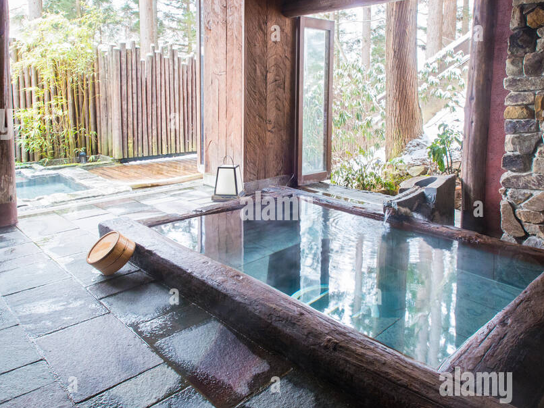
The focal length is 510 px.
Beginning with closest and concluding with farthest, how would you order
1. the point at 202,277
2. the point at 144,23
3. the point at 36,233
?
the point at 202,277, the point at 36,233, the point at 144,23

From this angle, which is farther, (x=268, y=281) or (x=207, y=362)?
(x=268, y=281)

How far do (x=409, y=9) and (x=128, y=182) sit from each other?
522cm

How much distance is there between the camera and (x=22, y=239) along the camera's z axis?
4383 millimetres

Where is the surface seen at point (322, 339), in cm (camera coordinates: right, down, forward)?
(22, 60, 222)

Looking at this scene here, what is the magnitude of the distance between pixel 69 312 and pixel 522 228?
3449mm

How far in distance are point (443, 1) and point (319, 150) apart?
8.96 m

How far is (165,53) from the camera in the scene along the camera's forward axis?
980 cm

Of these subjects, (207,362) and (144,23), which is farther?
(144,23)

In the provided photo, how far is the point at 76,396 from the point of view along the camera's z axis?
7.00 ft

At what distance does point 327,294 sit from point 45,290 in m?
1.86

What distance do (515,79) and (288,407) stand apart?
3.23m

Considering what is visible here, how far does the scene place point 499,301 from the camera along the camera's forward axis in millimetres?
3258

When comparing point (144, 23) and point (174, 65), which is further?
point (144, 23)

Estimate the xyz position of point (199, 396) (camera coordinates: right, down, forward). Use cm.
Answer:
(-32, 83, 214)

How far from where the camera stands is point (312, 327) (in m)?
2.31

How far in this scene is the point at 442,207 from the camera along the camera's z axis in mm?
4825

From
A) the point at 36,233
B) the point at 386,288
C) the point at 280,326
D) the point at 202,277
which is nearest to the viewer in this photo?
the point at 280,326

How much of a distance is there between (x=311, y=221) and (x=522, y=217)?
1904 millimetres

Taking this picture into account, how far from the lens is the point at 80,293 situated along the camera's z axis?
3.23 m

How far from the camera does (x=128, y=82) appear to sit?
9301 mm

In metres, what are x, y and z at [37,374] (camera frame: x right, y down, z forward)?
(-1.08, 0.79, 2.30)

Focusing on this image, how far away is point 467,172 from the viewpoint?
447 centimetres
